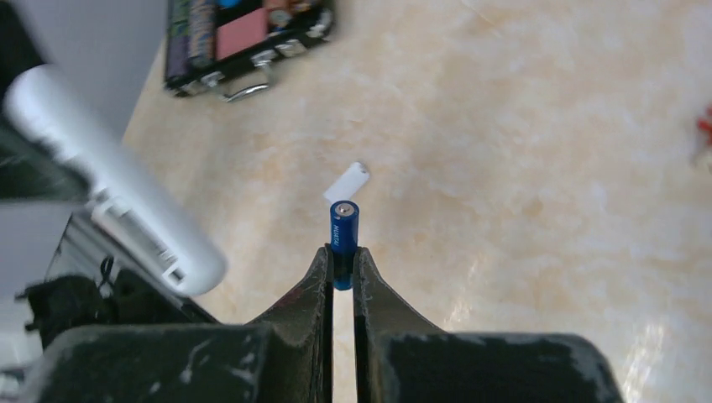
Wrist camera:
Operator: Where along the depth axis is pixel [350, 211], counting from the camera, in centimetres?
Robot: 12.4 centimetres
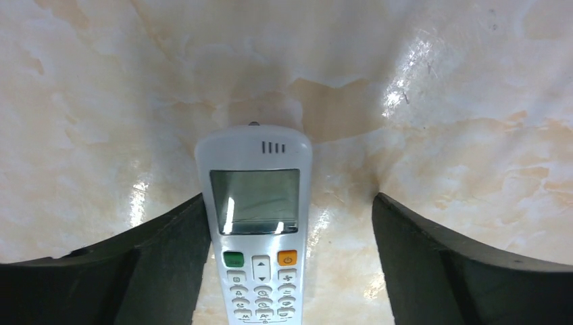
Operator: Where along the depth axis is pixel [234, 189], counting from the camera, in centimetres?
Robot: 12.1 centimetres
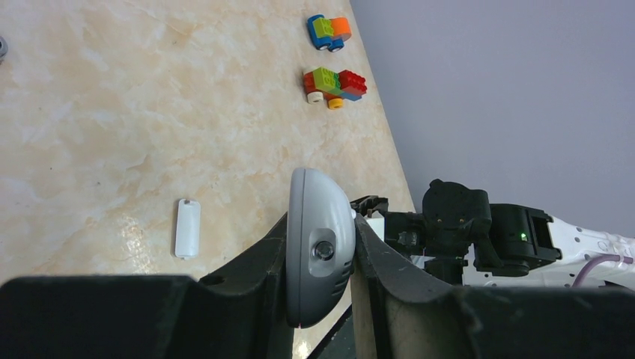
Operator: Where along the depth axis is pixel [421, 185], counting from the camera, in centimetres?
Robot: 90.2 centimetres
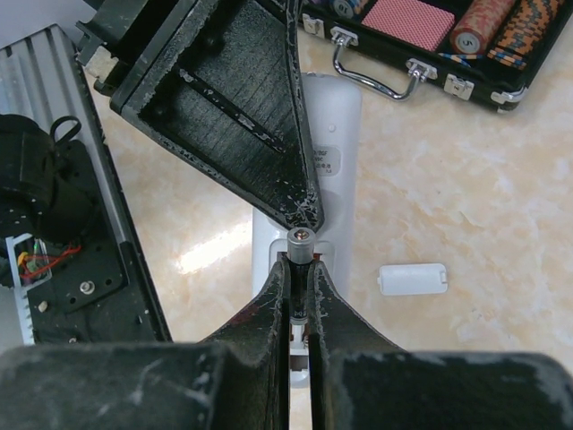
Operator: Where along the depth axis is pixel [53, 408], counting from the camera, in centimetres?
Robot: 3.2 centimetres
